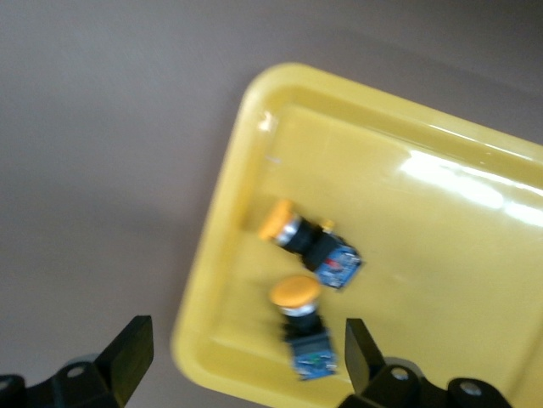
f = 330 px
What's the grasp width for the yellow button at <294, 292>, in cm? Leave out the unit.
2.7
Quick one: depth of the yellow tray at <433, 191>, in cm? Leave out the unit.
27.0
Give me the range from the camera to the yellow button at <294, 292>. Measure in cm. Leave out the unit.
26.5
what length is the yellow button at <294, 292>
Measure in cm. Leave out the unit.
4.1
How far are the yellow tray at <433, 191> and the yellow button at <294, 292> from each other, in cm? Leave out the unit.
14.1
